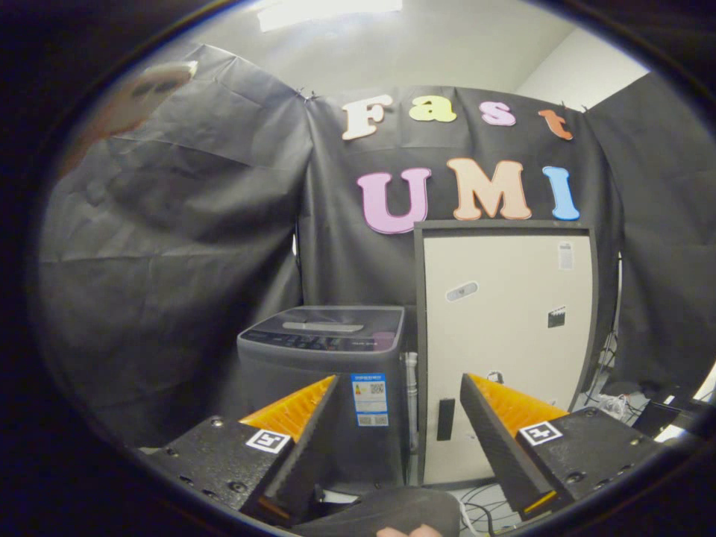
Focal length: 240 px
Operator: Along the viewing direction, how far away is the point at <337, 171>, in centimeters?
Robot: 68.5
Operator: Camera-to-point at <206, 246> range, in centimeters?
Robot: 46.4
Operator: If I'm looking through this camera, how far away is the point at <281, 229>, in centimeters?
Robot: 66.8
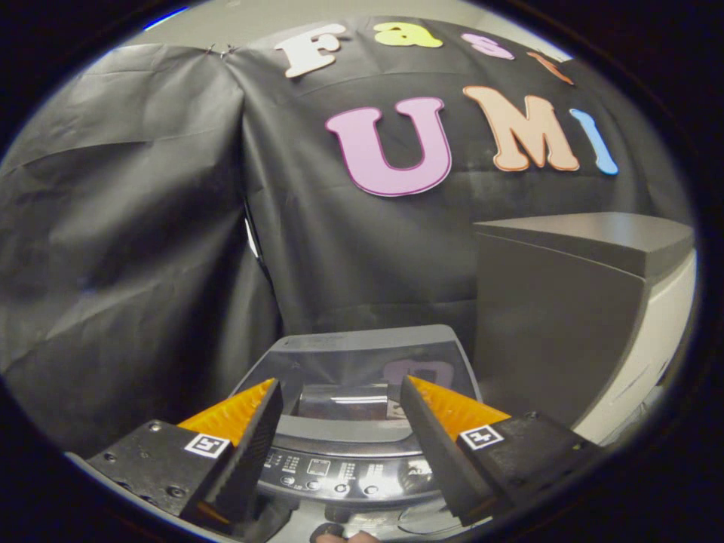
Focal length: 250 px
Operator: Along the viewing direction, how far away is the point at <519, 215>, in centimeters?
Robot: 31.0
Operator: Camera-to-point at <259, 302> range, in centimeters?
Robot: 36.8
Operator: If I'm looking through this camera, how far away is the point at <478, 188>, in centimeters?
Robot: 31.5
